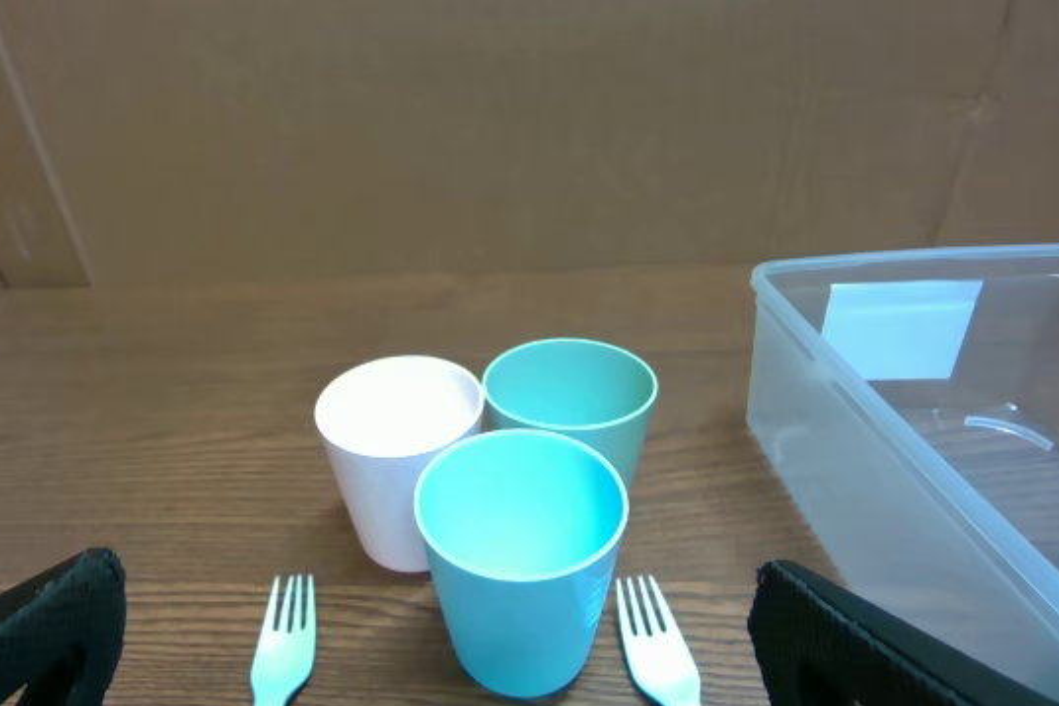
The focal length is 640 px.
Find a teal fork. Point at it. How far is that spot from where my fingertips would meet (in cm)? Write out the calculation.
Where the fingertips would meet: pixel (437, 582), depth ≈ 9.5 cm
Teal fork: pixel (286, 641), depth ≈ 27.4 cm
Ahead = object depth - fingertip depth = 27.4 - 9.5 = 17.9 cm
Right of the fingertips ≈ -6.7 cm
Down from the fingertips ≈ 8.9 cm
Total distance = sqrt(ahead^2 + right^2 + down^2) = sqrt(17.9^2 + (-6.7)^2 + 8.9^2) = 21.1 cm
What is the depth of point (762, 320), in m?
0.34
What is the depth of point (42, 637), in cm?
7.6
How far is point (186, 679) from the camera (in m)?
0.27
